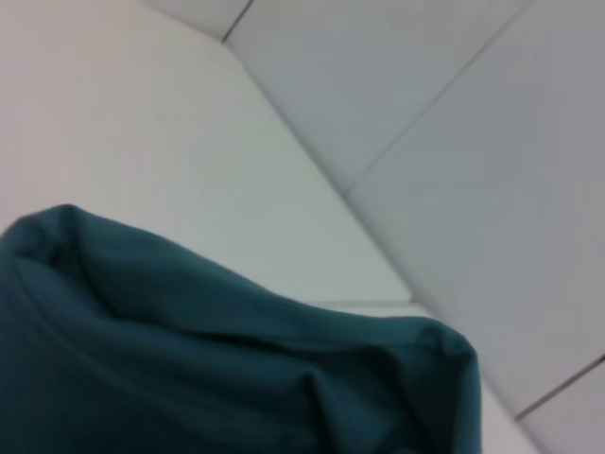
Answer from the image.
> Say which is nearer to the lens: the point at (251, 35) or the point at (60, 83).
The point at (60, 83).
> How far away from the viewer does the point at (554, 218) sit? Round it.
25 inches.
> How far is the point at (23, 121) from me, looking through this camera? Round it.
18 inches.
